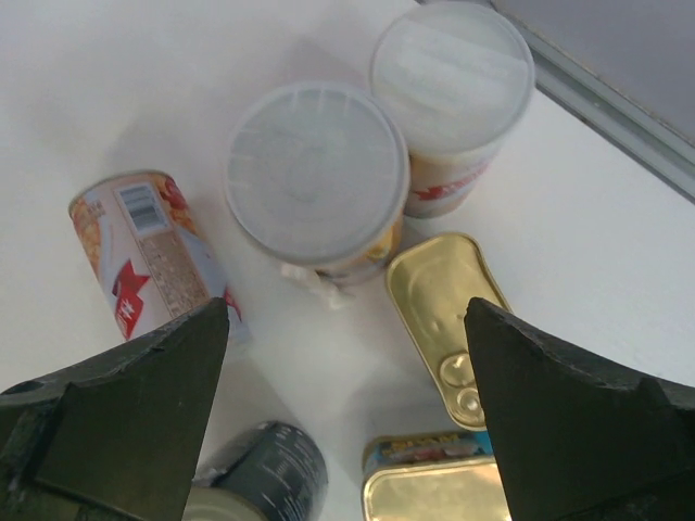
Operator: Someone ordered these by distance from the lens, farthest first: the pale lid located at (x=317, y=173), then the can located at (x=155, y=266). Is that correct or wrong?
Robot: wrong
Operator: If rows were numbered upward starting from the bottom edge, which of the pale lid located at (x=317, y=173) or the can located at (x=155, y=266) would be in a lower-numbered row?
Robot: the can
Operator: To centre the can located at (x=155, y=266) by trimming the frame, which side should I trim, left or right?
Robot: right
Operator: If this image were rotated 180 degrees, on which side of the can located at (x=155, y=266) would the pale lid located at (x=317, y=173) be, right or left?
Robot: left
